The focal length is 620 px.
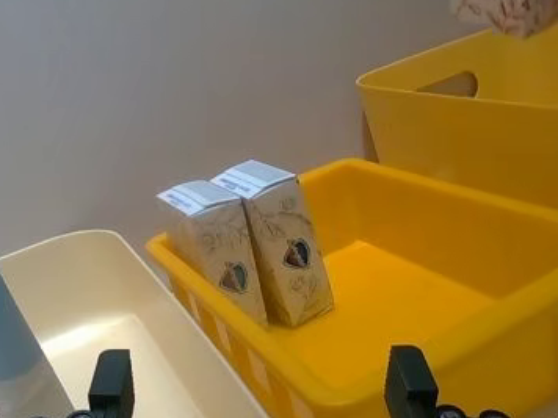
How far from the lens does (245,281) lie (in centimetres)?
38.9

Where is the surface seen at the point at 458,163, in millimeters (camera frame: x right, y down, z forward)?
(124, -31, 439)

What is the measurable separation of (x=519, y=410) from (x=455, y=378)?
0.062 meters

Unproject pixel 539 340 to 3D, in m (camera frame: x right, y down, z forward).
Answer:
(0.118, 0.060, 0.283)

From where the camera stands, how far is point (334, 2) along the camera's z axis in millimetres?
517

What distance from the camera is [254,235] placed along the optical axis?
38.3 cm

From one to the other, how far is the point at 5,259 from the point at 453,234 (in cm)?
31.5

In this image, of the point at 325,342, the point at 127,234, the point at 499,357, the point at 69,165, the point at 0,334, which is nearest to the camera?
the point at 0,334

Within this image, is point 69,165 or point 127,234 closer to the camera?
point 69,165

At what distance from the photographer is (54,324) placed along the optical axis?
45.9 centimetres

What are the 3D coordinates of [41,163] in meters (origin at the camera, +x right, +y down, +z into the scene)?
(-0.173, -0.033, 0.441)

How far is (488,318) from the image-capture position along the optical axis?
0.858 ft

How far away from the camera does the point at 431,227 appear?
420mm

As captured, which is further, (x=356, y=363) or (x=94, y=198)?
(x=94, y=198)

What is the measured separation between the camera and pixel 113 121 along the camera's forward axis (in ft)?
1.502

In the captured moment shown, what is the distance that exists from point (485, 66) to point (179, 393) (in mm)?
420

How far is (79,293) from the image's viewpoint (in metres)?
0.463

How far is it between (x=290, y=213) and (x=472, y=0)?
0.164 m

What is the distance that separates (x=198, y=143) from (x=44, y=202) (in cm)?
12.7

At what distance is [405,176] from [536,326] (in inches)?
6.91

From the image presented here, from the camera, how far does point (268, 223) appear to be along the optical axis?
37.6 cm

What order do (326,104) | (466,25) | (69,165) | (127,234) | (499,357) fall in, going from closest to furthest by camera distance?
(499,357) → (69,165) → (127,234) → (326,104) → (466,25)
